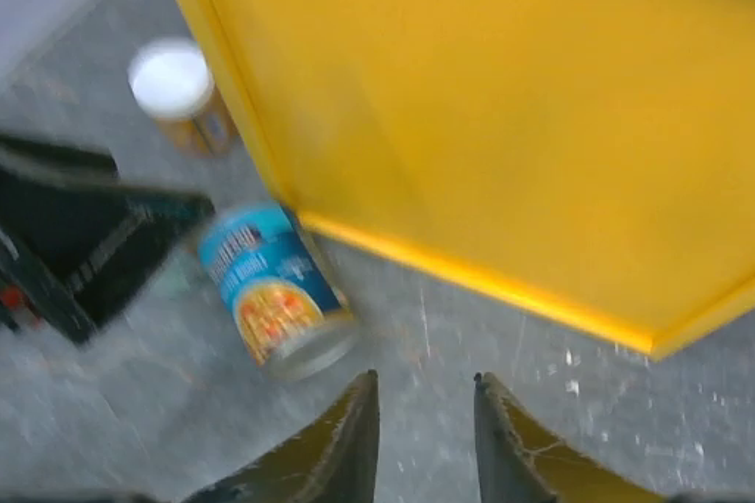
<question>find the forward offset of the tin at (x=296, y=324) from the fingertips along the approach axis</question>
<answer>17.0 centimeters.</answer>
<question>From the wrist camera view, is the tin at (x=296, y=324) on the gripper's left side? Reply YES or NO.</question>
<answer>YES.</answer>
